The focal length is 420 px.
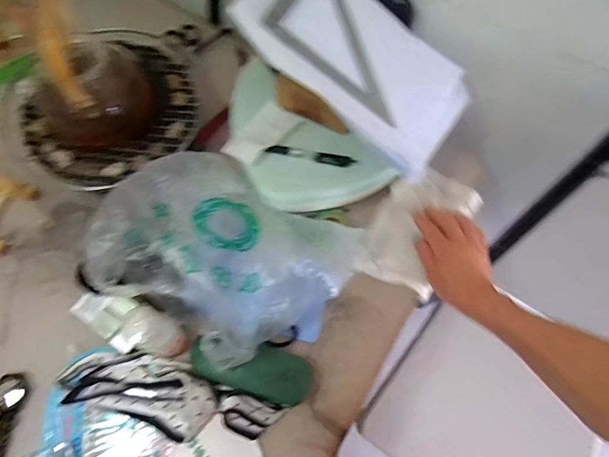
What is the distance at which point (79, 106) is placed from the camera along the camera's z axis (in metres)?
0.484

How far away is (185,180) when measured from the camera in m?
0.495

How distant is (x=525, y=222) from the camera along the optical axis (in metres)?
0.740

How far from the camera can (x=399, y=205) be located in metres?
0.646

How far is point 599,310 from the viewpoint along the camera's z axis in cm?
74.3

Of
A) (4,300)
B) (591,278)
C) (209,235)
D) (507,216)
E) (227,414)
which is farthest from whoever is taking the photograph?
(507,216)

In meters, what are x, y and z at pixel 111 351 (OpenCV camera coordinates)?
(-0.253, 0.161, 0.553)

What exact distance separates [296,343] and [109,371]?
0.799 ft

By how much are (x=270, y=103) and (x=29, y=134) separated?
336mm

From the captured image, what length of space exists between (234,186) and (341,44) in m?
0.234

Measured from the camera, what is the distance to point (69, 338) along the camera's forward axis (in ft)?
1.890

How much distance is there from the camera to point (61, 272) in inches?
23.75

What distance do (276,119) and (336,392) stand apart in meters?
0.384

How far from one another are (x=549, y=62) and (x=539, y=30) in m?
0.049

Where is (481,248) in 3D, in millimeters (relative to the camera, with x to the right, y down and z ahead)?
(250, 29, 596)

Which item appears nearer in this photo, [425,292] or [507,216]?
[425,292]

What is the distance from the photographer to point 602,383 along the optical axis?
405 mm

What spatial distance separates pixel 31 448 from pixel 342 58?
24.55 inches

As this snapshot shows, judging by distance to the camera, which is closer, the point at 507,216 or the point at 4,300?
the point at 4,300

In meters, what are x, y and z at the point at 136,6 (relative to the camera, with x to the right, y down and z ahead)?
(-0.307, -0.408, 0.775)

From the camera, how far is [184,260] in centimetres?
43.9

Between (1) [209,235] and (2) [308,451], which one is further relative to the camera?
(2) [308,451]

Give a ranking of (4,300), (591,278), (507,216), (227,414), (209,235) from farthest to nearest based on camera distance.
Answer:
(507,216)
(591,278)
(4,300)
(227,414)
(209,235)
